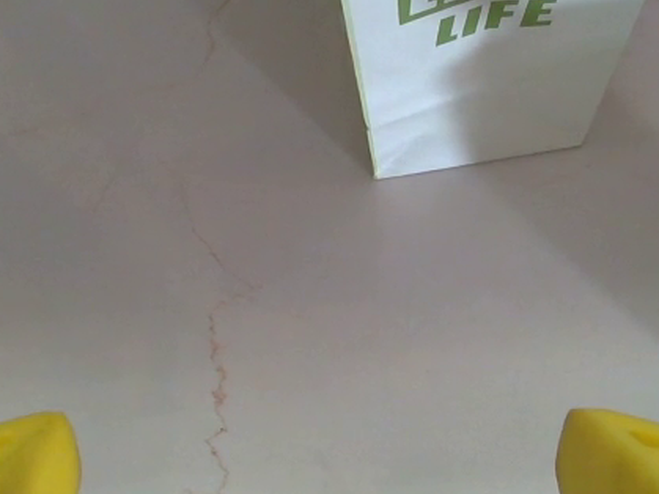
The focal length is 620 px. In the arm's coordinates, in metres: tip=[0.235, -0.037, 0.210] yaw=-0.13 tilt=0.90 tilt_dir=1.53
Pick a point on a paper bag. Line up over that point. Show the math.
Paper bag: at (478, 11)
Where the gripper would land: (370, 485)
Error right in the picture ≈ 0.053 m
Error up in the picture ≈ 0.158 m
Picture right, in the arm's axes = (cos(yaw), sin(yaw)) = (cos(-0.13), sin(-0.13)) = (0.992, -0.130)
Picture up, in the arm's axes = (-sin(yaw), cos(yaw)) = (0.130, 0.992)
Move = error right × picture right + error up × picture up = 0.053 × (0.992, -0.130) + 0.158 × (0.130, 0.992) = (0.073, 0.150) m
Target = tip + move = (0.235, -0.037) + (0.073, 0.150) = (0.308, 0.113) m
Length of the move = √(0.073² + 0.150²) = 0.167 m
Lined up to begin with (within 0.02 m)? 0.167 ≥ 0.02, so no
